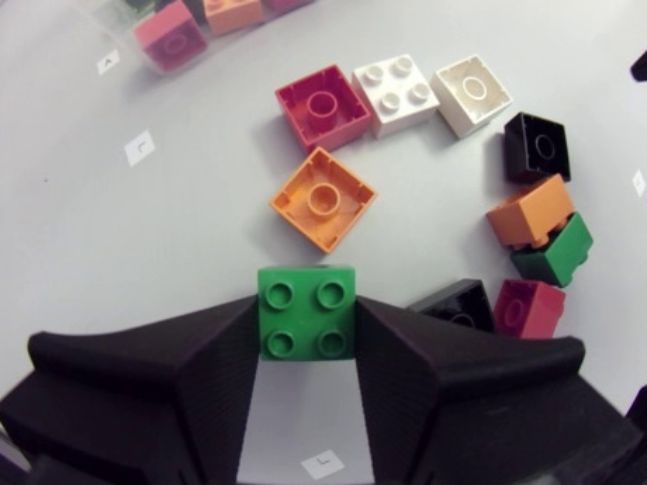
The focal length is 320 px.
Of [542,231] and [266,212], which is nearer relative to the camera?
[542,231]

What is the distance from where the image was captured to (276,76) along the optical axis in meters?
0.153

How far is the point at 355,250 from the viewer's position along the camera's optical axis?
0.146 m

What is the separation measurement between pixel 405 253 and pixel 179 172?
120mm

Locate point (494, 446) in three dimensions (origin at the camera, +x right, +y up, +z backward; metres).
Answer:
(0.025, -0.030, -0.034)

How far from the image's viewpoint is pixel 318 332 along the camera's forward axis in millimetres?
99

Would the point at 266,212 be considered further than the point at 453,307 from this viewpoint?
Yes

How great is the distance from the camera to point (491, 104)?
0.132 m

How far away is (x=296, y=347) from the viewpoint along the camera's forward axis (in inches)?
3.89

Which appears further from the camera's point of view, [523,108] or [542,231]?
[523,108]

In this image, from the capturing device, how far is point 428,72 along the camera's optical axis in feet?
0.499

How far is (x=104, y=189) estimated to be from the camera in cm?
15.0

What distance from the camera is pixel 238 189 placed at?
0.487 feet

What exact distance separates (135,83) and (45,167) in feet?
0.291

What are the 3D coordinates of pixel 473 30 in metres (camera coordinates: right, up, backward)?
(0.099, 0.133, -0.154)

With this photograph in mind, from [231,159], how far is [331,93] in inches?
2.32

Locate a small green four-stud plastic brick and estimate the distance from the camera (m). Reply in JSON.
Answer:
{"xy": [308, 315], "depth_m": 0.098}

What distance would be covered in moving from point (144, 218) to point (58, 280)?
0.079 m
